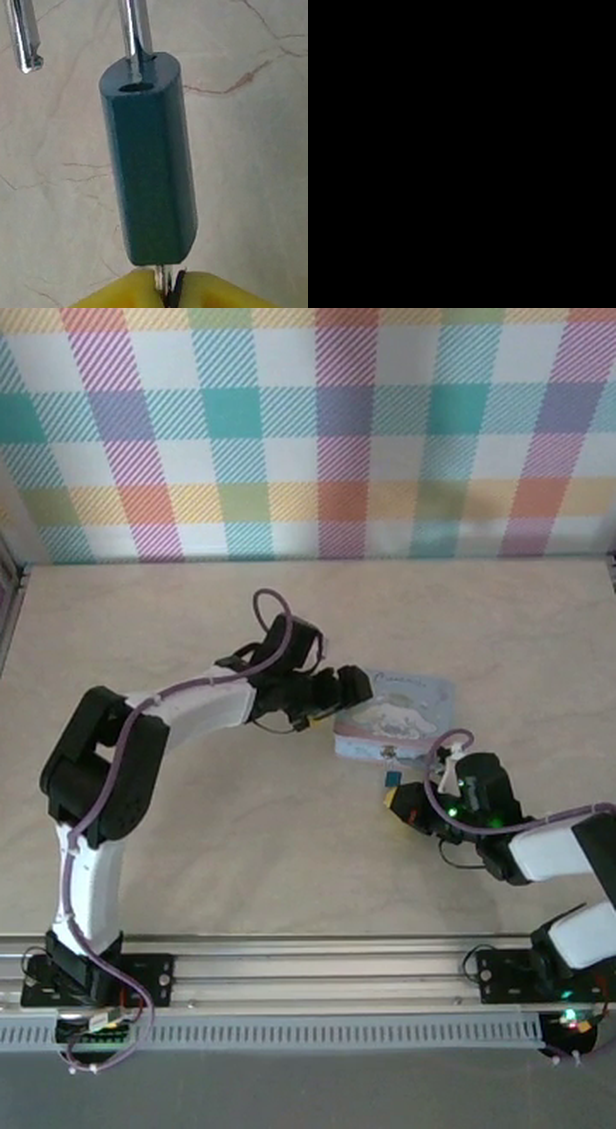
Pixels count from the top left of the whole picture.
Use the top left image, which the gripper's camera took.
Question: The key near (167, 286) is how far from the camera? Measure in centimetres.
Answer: Around 8.7 cm

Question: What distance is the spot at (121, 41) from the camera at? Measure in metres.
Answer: Around 0.138 m

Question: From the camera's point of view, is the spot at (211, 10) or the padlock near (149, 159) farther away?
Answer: The spot at (211, 10)

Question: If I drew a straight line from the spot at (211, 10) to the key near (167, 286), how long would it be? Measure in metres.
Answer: Around 0.056 m

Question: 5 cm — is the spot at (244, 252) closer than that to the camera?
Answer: No

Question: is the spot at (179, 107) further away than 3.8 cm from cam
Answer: Yes

